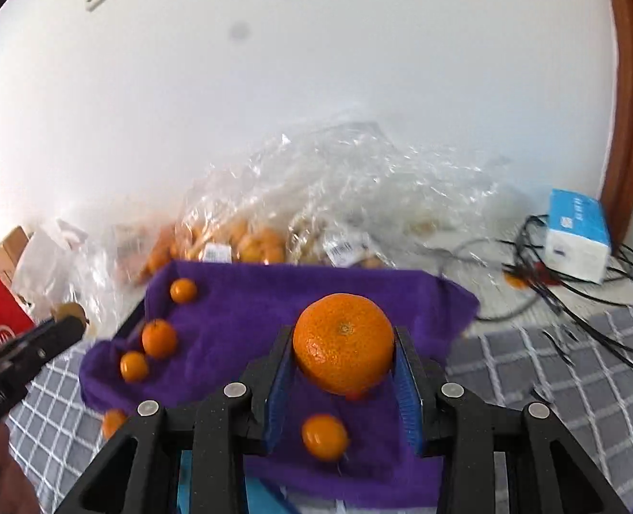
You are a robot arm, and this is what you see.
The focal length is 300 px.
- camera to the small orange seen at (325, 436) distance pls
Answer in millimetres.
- approximately 172 millimetres
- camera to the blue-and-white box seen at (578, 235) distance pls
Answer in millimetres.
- approximately 238 millimetres
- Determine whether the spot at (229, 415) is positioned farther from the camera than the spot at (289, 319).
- no
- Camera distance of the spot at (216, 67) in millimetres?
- approximately 331 millimetres
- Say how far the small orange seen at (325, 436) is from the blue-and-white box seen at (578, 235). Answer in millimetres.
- approximately 332 millimetres
